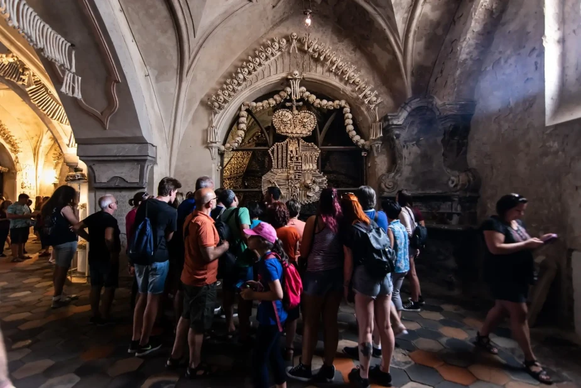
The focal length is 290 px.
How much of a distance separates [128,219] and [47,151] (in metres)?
9.68

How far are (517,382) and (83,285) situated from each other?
5416 mm

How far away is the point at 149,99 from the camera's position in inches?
177

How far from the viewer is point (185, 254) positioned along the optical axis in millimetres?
2219

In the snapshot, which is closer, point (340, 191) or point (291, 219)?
point (291, 219)

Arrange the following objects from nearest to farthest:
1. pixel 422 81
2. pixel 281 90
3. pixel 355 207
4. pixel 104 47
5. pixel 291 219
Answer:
pixel 355 207, pixel 291 219, pixel 104 47, pixel 422 81, pixel 281 90

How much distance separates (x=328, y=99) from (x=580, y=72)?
137 inches

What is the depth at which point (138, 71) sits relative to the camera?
4.20 metres

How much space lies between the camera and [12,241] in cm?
634

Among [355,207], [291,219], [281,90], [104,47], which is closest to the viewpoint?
[355,207]

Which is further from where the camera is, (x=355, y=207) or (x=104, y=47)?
(x=104, y=47)

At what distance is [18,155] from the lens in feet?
31.3

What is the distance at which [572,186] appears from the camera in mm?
2871

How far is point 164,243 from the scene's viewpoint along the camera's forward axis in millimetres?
2518

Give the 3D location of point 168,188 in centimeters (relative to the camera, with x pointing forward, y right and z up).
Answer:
(259, -109, 4)

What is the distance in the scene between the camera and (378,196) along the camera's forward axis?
4.99 meters

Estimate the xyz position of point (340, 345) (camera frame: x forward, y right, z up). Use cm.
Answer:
(269, 47, -140)

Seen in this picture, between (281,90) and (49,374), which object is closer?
(49,374)

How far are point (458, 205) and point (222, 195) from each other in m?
3.38

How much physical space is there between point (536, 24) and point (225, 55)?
4.34 meters

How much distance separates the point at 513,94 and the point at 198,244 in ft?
13.5

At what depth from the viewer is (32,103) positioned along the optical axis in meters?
6.14

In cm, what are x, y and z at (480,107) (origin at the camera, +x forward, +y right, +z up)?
(419, 273, 125)
